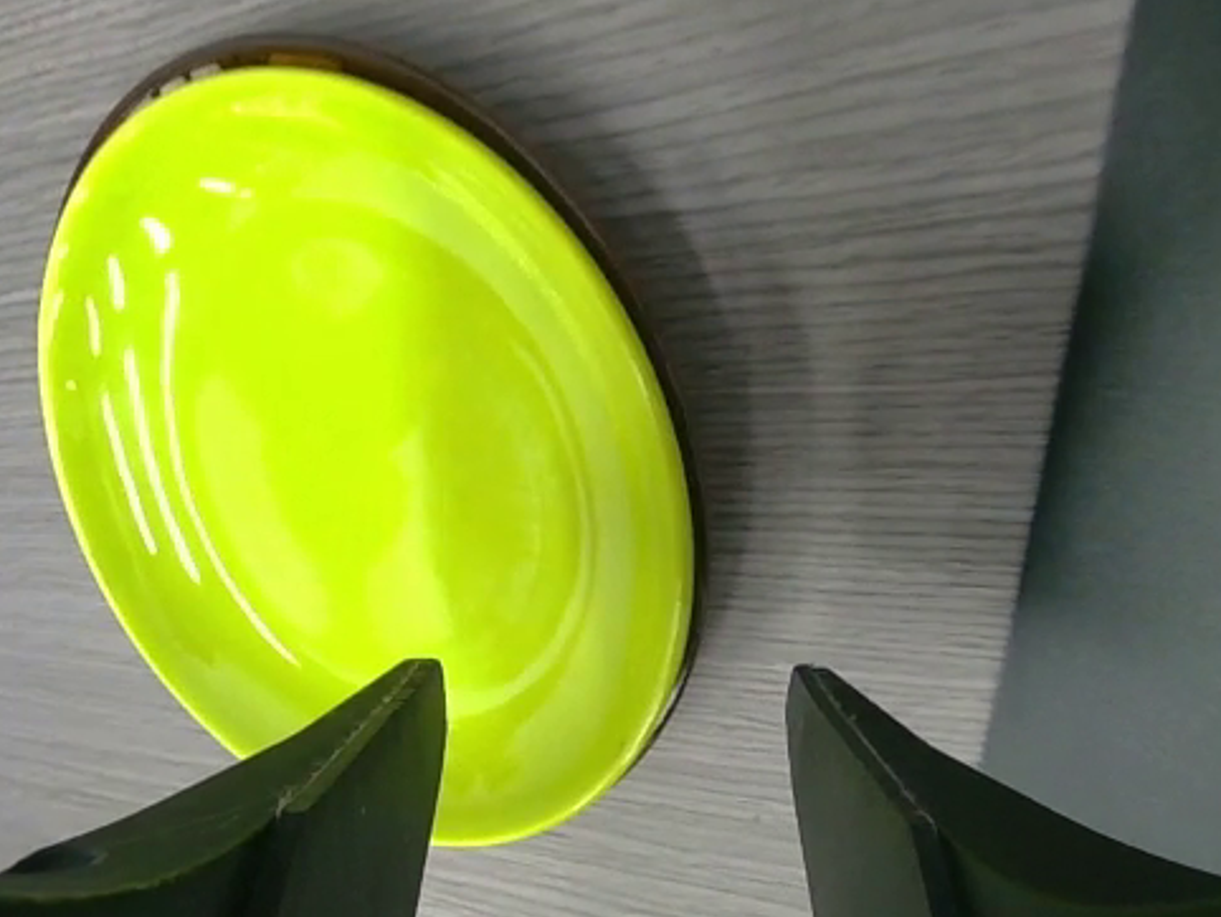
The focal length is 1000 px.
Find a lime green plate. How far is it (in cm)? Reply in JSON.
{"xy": [360, 462], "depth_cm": 19.8}
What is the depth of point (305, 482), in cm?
20.6
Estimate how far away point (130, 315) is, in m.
0.20
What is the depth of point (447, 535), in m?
0.20
